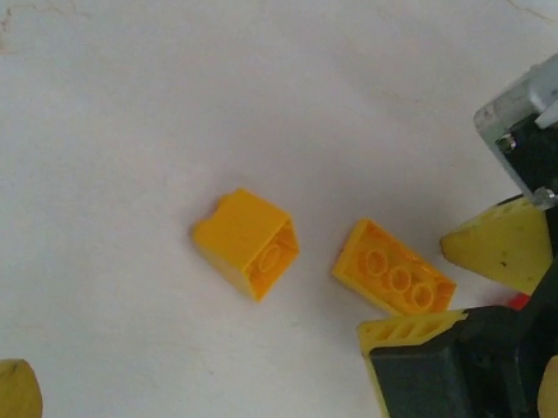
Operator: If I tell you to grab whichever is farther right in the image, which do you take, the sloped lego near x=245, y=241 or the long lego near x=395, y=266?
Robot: the long lego
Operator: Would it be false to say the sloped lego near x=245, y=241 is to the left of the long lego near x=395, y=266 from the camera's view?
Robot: no
